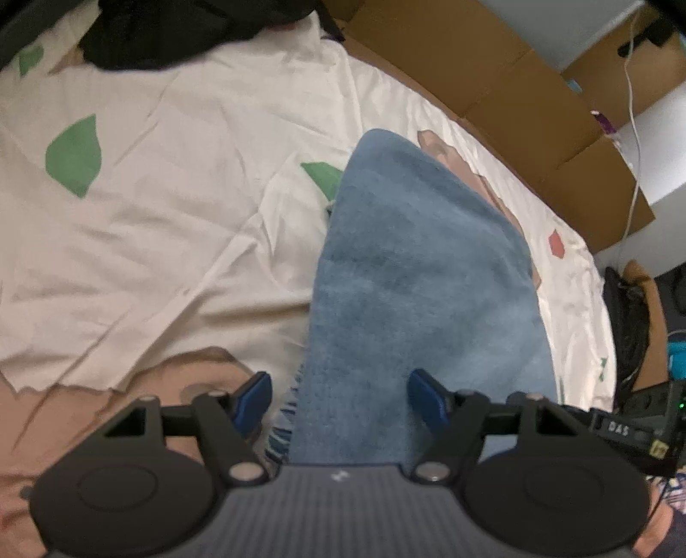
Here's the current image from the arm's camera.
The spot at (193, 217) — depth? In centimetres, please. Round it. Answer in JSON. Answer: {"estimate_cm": 18}
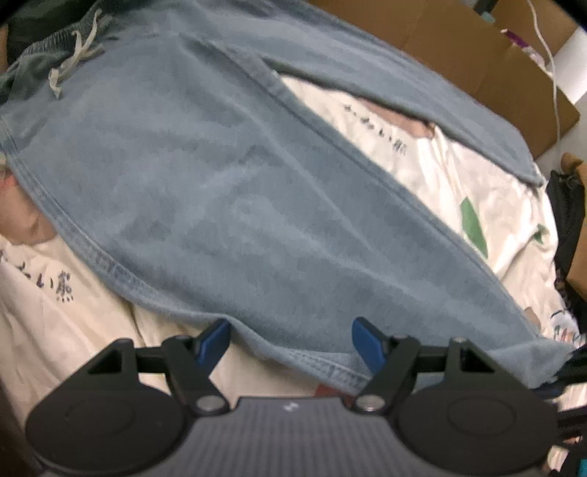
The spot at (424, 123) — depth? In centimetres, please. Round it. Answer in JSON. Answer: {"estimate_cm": 37}
